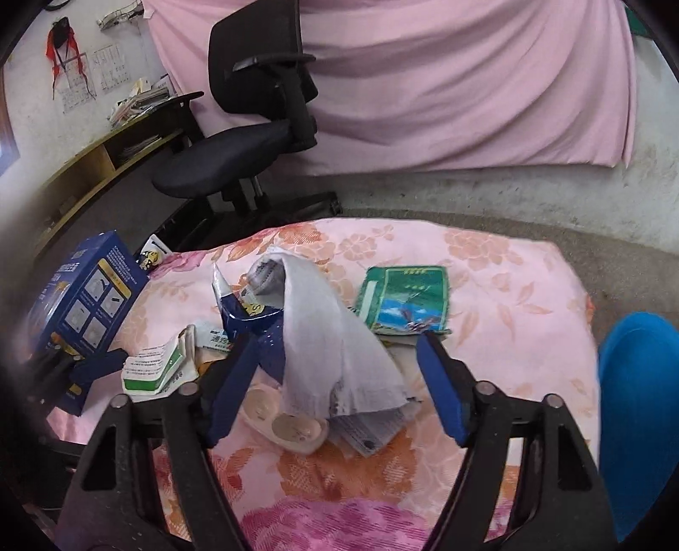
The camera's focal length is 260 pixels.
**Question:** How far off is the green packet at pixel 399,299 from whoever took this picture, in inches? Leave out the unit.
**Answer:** 7.2

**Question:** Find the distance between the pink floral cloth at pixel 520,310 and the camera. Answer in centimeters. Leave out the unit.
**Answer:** 15.8

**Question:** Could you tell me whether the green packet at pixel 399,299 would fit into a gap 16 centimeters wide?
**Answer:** Yes.

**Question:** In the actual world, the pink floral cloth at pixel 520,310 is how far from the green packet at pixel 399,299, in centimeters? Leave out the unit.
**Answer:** 9.6

